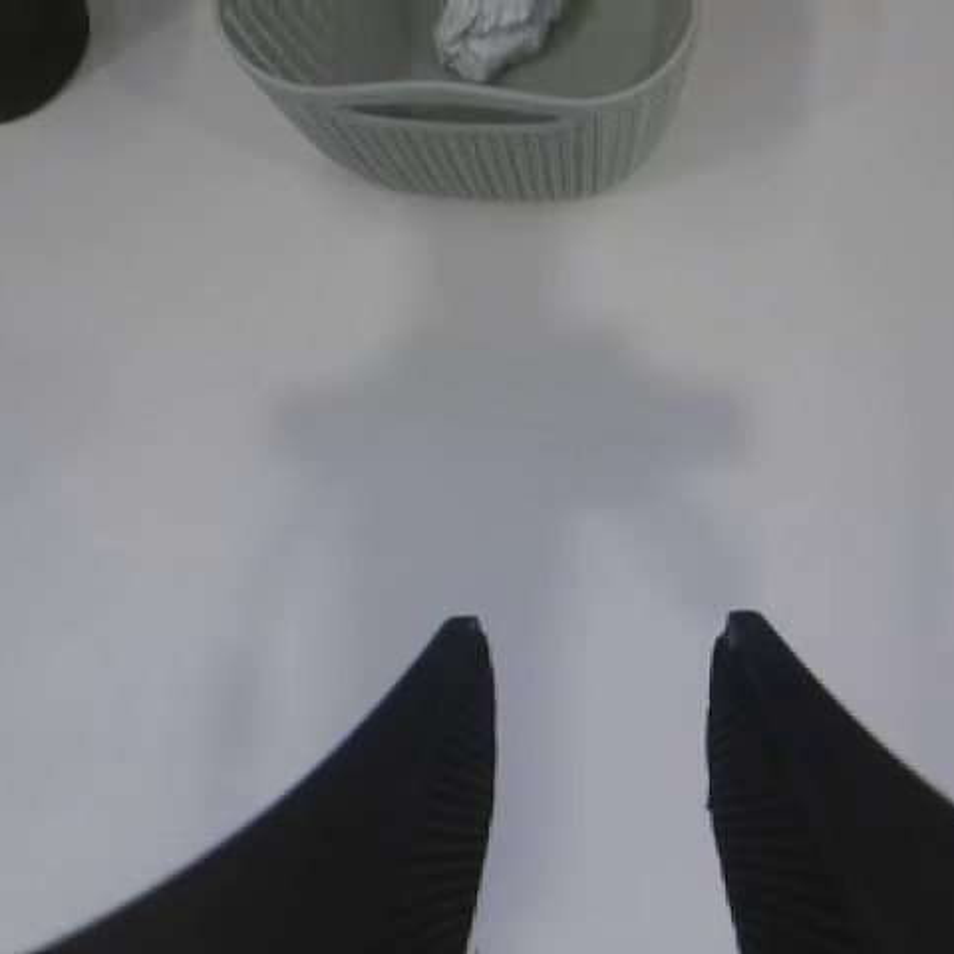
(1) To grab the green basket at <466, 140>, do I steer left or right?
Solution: Left, I think.
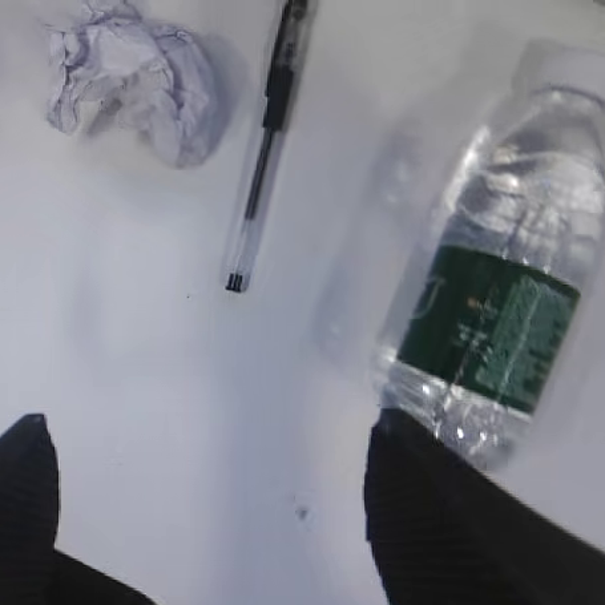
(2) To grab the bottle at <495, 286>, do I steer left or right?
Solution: Right, I think.
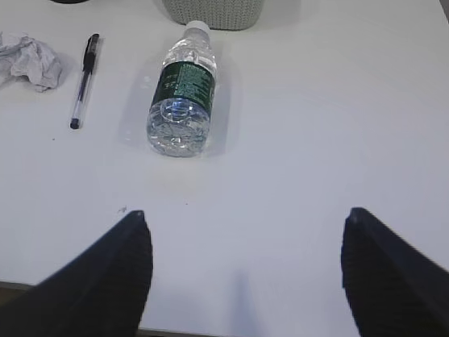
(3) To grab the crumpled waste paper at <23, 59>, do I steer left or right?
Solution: Left, I think.
